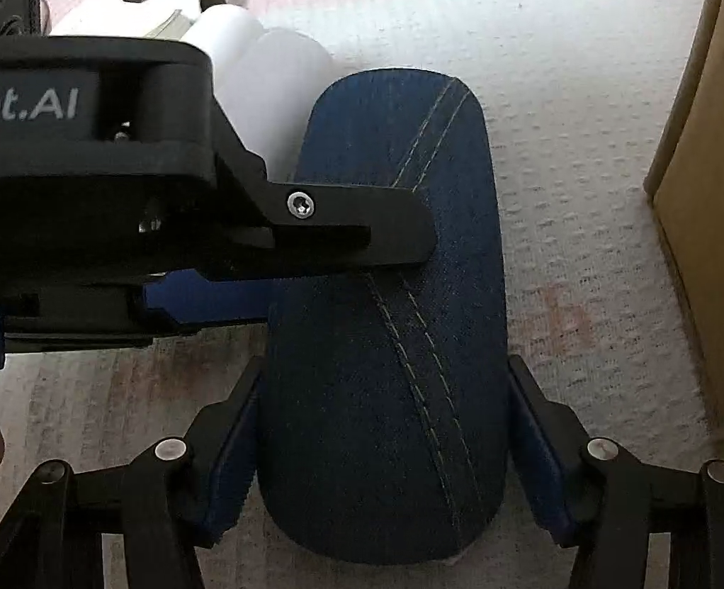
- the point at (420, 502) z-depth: 8.6 centimetres
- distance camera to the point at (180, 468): 6.9 centimetres
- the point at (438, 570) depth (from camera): 10.1 centimetres
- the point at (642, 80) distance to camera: 13.4 centimetres
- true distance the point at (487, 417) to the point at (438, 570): 5.1 centimetres
